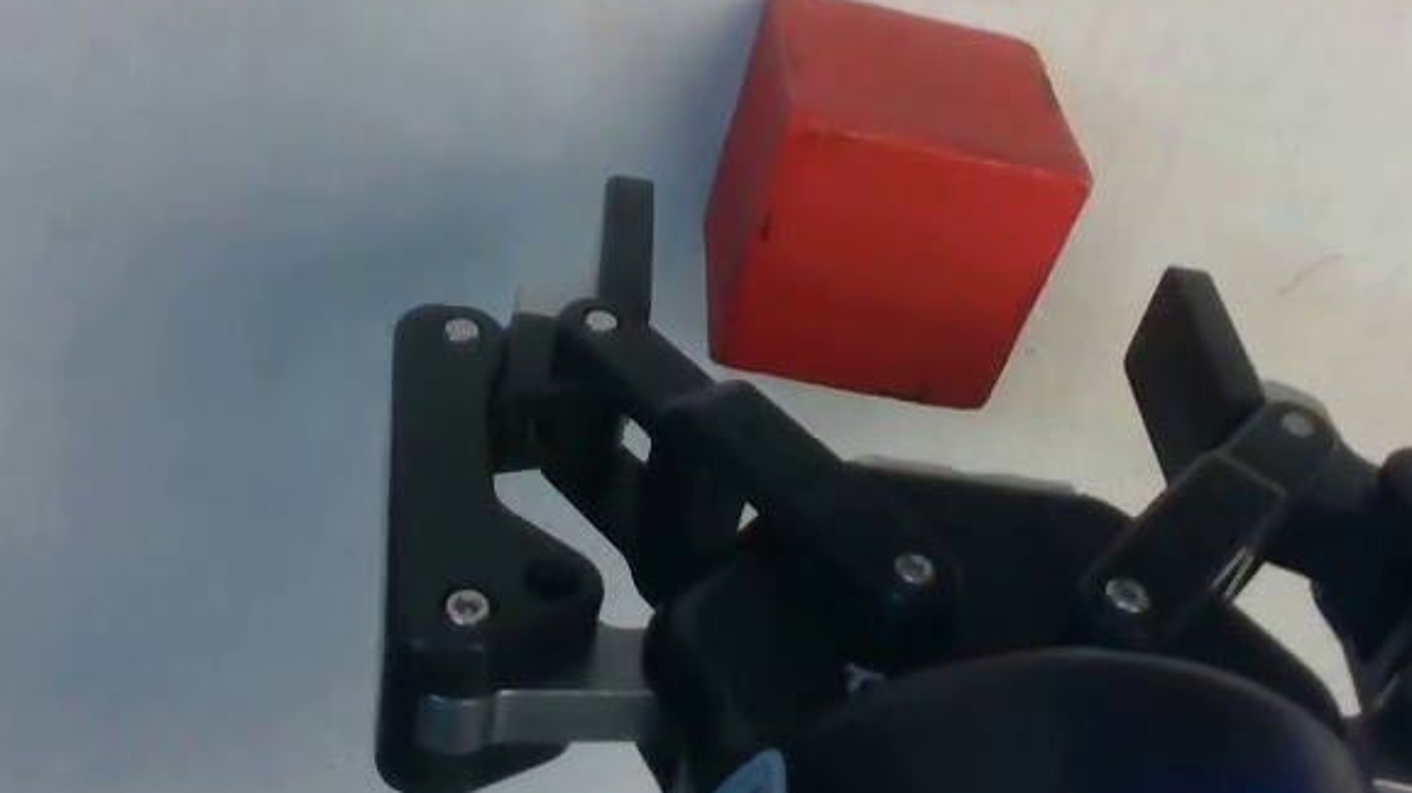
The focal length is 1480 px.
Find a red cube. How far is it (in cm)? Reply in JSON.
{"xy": [899, 192], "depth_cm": 23.0}
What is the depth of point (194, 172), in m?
0.29
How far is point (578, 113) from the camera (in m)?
0.28
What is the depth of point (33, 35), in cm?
26.8
